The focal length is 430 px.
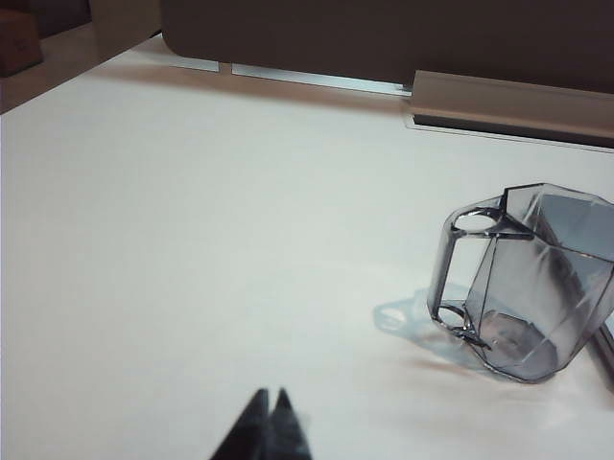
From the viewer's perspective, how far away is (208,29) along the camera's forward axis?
0.703 meters

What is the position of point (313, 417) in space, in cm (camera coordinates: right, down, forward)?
(-0.1, 10.2, 23.9)

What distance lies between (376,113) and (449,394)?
491 millimetres

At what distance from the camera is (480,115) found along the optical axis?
0.700m

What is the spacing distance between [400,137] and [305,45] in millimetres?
242

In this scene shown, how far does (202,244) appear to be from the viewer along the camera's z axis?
357 millimetres

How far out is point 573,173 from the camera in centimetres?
54.0

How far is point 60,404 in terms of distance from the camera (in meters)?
0.232

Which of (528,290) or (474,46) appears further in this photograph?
(474,46)

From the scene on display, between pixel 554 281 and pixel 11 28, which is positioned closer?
pixel 554 281

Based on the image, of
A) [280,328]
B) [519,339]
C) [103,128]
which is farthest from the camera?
[103,128]

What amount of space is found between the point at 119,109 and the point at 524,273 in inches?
21.32

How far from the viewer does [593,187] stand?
20.30 inches

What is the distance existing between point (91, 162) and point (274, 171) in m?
0.190

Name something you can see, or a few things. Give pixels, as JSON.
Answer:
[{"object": "water cup", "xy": [532, 282]}]

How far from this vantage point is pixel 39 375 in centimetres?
24.6

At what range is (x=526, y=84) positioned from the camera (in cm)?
67.9

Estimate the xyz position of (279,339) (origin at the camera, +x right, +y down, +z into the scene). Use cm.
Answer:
(-2.3, 7.0, 28.1)
